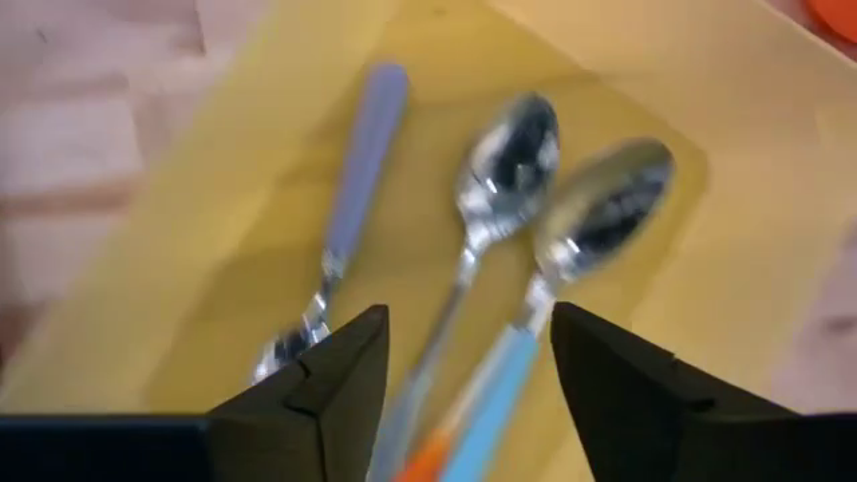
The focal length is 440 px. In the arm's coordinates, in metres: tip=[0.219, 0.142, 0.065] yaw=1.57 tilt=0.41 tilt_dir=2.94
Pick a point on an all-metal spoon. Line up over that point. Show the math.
All-metal spoon: at (502, 154)
Where the gripper would land: (440, 300)
Gap right in the image ≈ 0.023 m
Gap up in the image ≈ 0.059 m
Image right, in the arm's axes = (cos(yaw), sin(yaw)) = (cos(1.57), sin(1.57)) = (0.001, 1.000)
Image up, in the arm's axes = (-sin(yaw), cos(yaw)) = (-1.000, 0.001)
Move = gap right × image right + gap up × image up = 0.023 × (0.001, 1.000) + 0.059 × (-1.000, 0.001) = (-0.059, 0.023) m
Target = tip + move = (0.219, 0.142) + (-0.059, 0.023) = (0.160, 0.165) m
Distance to move = √((-0.059)² + 0.023²) = 0.063 m
Already lined up (within 0.02 m)? 0.063 ≥ 0.02, so no
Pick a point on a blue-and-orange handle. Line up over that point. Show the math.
Blue-and-orange handle: at (493, 403)
Where the gripper would land: (440, 300)
Gap right in the image ≈ 0.023 m
Gap up in the image ≈ -0.044 m
Image right, in the arm's axes = (cos(yaw), sin(yaw)) = (cos(1.57), sin(1.57)) = (0.001, 1.000)
Image up, in the arm's axes = (-sin(yaw), cos(yaw)) = (-1.000, 0.001)
Move = gap right × image right + gap up × image up = 0.023 × (0.001, 1.000) + (-0.044) × (-1.000, 0.001) = (0.044, 0.023) m
Target = tip + move = (0.219, 0.142) + (0.044, 0.023) = (0.263, 0.165) m
Distance to move = √(0.044² + 0.023²) = 0.050 m
Already lined up (within 0.02 m)? 0.050 ≥ 0.02, so no
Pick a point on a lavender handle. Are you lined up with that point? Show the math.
Lavender handle: at (351, 176)
Where the gripper would land: (440, 300)
Gap right in the image ≈ -0.037 m
Gap up in the image ≈ 0.052 m
Image right, in the arm's axes = (cos(yaw), sin(yaw)) = (cos(1.57), sin(1.57)) = (0.001, 1.000)
Image up, in the arm's axes = (-sin(yaw), cos(yaw)) = (-1.000, 0.001)
Move = gap right × image right + gap up × image up = -0.037 × (0.001, 1.000) + 0.052 × (-1.000, 0.001) = (-0.052, -0.037) m
Target = tip + move = (0.219, 0.142) + (-0.052, -0.037) = (0.167, 0.105) m
Distance to move = √((-0.052)² + (-0.037)²) = 0.064 m
Lined up (within 0.02 m)? 0.064 ≥ 0.02, so no
